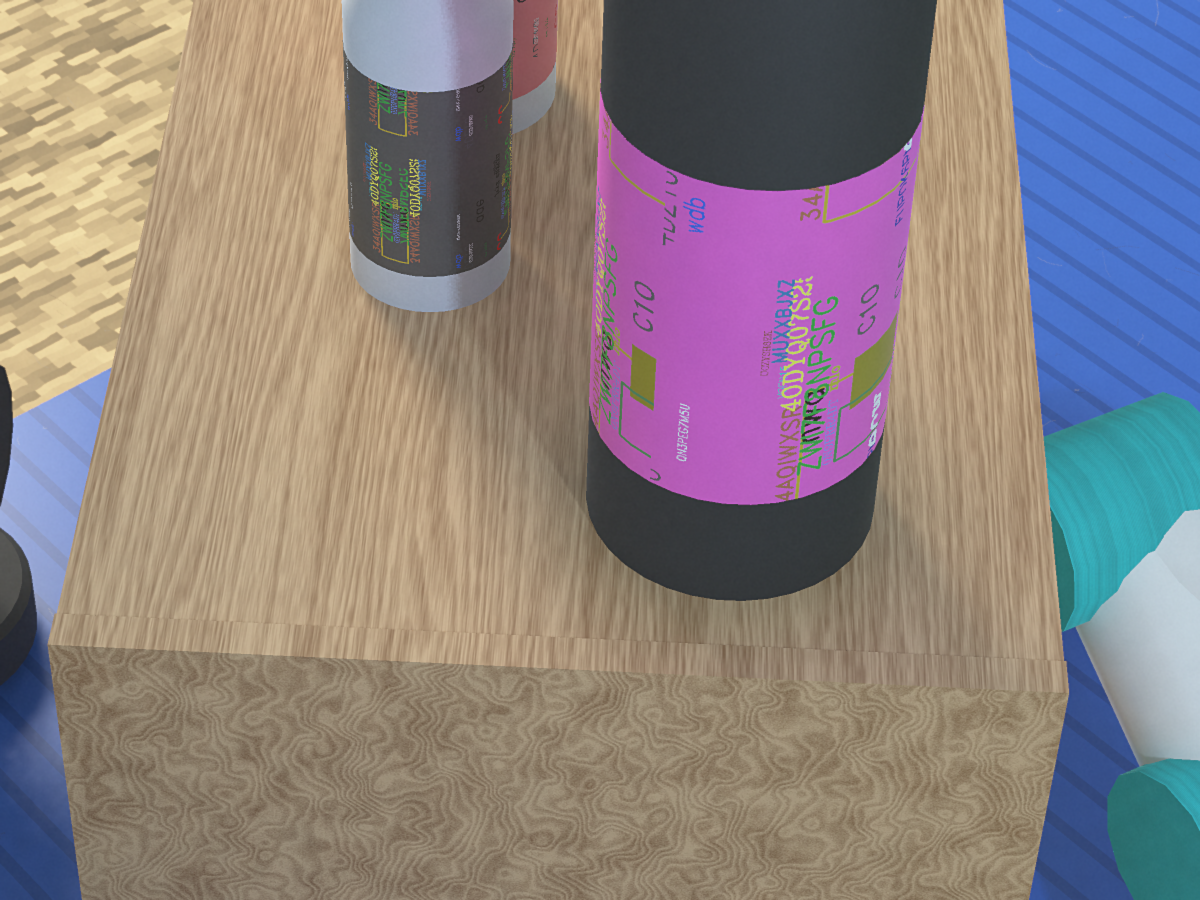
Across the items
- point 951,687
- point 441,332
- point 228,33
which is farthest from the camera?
point 228,33

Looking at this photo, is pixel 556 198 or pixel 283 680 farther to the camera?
pixel 556 198

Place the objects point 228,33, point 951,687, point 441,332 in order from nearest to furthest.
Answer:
point 951,687, point 441,332, point 228,33

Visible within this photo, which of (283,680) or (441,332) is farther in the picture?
(441,332)

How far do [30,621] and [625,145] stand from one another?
702 millimetres

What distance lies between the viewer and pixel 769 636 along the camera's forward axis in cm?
92.4

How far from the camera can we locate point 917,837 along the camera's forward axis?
0.96 m

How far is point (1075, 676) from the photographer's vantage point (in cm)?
148.8

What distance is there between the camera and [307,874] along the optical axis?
0.98 meters

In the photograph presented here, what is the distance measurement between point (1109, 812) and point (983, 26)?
12.23 inches

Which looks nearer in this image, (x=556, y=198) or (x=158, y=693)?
(x=158, y=693)

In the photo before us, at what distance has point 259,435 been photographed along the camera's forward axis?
3.213 ft

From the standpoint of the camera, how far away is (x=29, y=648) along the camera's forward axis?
1.47 m

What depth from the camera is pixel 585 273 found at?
104.0 centimetres

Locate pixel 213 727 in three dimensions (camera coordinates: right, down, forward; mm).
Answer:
(-114, 82, 935)

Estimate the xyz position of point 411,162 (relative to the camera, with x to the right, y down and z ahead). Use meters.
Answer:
(-0.058, -0.089, 0.981)

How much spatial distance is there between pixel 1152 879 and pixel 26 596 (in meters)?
0.55

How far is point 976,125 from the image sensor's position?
1.10 metres

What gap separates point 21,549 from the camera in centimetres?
148.5

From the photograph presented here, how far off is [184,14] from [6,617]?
1780 mm

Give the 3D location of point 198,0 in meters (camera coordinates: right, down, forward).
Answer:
(-0.145, -0.162, 1.143)

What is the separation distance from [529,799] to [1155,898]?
14.16 inches

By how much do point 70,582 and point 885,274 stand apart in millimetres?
257
